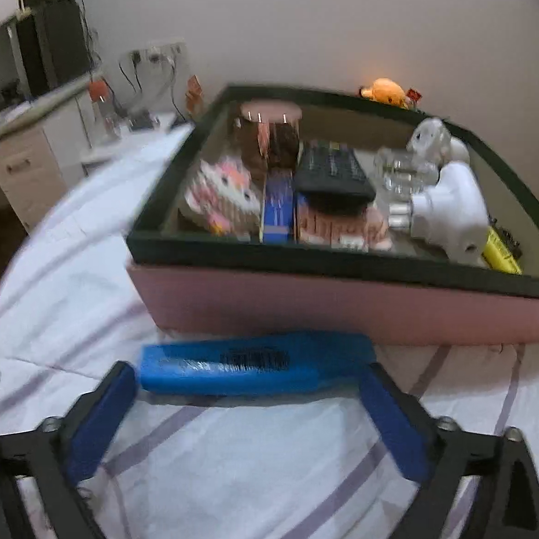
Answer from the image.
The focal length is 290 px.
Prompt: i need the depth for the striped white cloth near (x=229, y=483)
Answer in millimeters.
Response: I'd say 92 millimeters.

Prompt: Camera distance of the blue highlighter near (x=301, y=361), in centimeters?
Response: About 10.9 centimeters from the camera.

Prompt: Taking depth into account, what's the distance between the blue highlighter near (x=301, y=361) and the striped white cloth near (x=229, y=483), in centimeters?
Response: Estimated: 5.8 centimeters.

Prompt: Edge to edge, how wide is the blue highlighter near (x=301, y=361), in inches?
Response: roughly 0.9 inches

